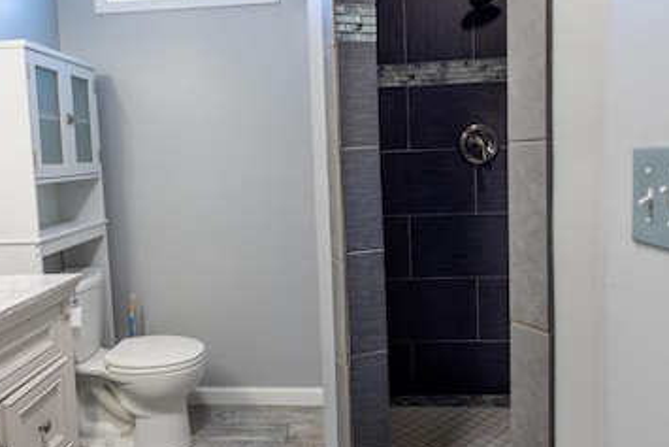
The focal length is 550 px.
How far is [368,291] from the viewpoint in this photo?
1669 millimetres

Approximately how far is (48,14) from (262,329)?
190cm

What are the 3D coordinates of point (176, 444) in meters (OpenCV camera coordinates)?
(-0.70, 0.96, 2.40)

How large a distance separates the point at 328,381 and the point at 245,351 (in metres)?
1.12

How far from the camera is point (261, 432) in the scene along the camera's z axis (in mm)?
2605

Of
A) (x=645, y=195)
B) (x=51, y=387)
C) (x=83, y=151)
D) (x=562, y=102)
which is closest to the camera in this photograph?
(x=645, y=195)

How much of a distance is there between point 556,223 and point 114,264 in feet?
8.03

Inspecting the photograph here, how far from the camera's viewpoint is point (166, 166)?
107 inches

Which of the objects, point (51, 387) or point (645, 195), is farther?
point (51, 387)

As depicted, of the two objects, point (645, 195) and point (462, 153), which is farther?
point (462, 153)

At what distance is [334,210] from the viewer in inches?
65.6

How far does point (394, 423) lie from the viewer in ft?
8.53

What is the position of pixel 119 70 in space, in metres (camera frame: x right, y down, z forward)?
(-1.09, -0.77, 2.65)

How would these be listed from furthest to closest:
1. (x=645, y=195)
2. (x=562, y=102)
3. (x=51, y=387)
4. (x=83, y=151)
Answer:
(x=83, y=151) > (x=51, y=387) > (x=562, y=102) > (x=645, y=195)

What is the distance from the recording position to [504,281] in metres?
2.72

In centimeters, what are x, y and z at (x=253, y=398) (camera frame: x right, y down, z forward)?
(-43, 91, 289)

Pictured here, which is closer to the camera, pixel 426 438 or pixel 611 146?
pixel 611 146

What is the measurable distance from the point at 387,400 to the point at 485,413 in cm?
114

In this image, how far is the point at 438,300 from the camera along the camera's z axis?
2729 mm

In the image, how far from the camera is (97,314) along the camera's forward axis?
8.22 feet

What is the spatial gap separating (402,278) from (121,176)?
149cm

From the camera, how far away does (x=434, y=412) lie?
8.86 feet

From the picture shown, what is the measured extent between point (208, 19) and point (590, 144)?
229cm
